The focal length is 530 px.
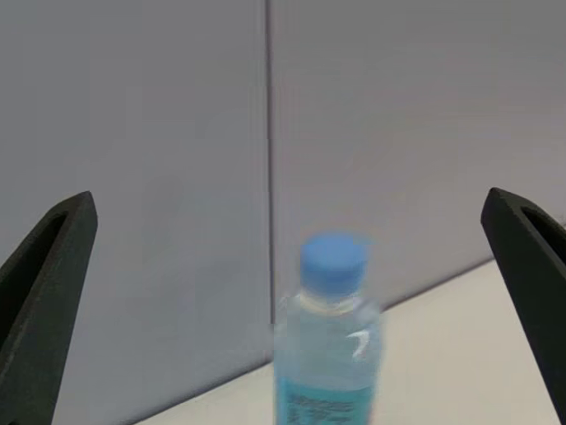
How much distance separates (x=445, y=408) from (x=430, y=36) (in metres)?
0.274

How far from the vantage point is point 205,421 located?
382mm

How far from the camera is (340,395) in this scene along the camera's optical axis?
27.5 cm

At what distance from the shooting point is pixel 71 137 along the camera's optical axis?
280 millimetres

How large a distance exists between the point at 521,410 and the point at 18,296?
39.9 centimetres

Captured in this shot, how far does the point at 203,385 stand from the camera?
41.0cm

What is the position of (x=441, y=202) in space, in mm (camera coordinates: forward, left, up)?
(482, -140, 9)

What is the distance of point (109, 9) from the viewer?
26.7cm

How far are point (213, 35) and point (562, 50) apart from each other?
34.6cm

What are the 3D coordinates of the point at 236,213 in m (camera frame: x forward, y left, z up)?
(0.362, 0.032, -0.001)

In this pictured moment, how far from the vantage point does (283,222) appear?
389 millimetres

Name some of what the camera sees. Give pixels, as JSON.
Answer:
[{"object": "soda water", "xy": [327, 368]}]

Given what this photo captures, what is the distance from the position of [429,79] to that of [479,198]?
0.502 ft

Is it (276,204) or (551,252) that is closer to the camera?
(551,252)

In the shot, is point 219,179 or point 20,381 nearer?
point 20,381

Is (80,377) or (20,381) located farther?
(80,377)

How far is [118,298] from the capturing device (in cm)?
33.6

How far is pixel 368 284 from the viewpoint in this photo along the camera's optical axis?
47.3 cm
